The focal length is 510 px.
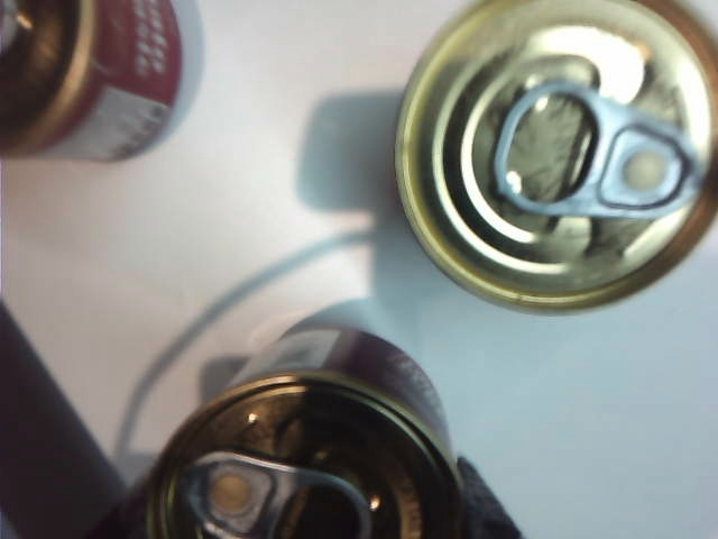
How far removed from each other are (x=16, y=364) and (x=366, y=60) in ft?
0.416

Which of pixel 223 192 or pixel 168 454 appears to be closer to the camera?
pixel 168 454

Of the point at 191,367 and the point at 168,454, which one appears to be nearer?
the point at 168,454

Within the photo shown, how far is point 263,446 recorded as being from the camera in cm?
8.6

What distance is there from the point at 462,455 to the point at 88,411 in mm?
105

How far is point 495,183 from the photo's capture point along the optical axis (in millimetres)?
85

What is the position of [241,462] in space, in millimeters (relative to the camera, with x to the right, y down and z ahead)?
(-20, 31, 83)

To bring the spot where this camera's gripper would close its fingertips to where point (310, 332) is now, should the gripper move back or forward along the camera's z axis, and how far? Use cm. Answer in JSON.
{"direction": "forward", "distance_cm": 1.9}

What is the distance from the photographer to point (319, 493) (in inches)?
3.38

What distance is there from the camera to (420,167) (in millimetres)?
86

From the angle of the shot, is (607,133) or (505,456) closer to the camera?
(607,133)

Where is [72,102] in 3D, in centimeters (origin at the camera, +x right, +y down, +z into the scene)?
(-5.3, -3.0, 9.2)

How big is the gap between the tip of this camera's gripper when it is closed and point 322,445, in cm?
1.2

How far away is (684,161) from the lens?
0.268 feet

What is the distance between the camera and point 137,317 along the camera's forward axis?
0.451ft

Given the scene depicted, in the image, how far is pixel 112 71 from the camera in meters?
0.097

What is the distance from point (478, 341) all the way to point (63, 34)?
10.8cm

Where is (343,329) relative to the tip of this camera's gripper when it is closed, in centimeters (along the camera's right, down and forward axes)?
(0.4, -2.3, 2.5)

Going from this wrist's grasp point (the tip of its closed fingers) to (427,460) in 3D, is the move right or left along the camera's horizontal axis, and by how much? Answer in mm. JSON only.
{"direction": "right", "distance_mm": 20}

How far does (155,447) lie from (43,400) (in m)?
0.035

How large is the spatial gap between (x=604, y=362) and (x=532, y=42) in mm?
81

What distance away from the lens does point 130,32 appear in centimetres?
9.9

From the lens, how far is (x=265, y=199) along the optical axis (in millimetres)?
127

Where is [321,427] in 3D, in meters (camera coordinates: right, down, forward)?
(-0.007, 0.027, 0.086)
